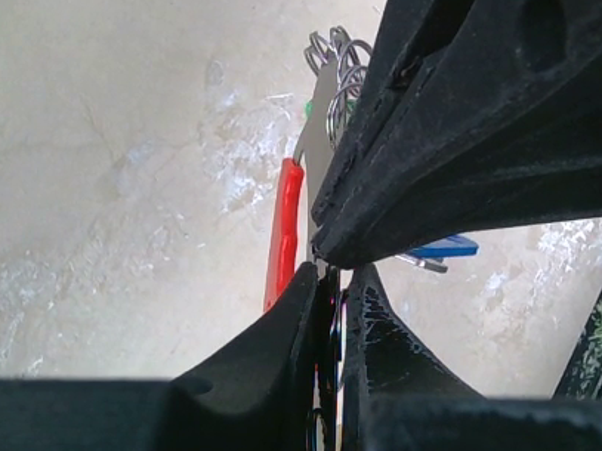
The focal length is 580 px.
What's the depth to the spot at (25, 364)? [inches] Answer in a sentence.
From where the picture was taken, the spot at (25, 364) is about 16.7 in away.
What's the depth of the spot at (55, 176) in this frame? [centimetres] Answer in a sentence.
Measured from the camera, the spot at (55, 176) is 43.7 cm away.
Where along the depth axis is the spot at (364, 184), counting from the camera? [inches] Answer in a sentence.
The spot at (364, 184) appears at a camera distance of 4.0 in.
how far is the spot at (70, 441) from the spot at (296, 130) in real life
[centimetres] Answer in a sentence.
In the real scene, the spot at (296, 130) and the spot at (70, 441) are separated by 40.4 cm, point to point.
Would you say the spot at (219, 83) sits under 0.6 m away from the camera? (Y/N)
Y
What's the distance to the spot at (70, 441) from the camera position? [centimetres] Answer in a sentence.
The spot at (70, 441) sits 3.4 cm from the camera.
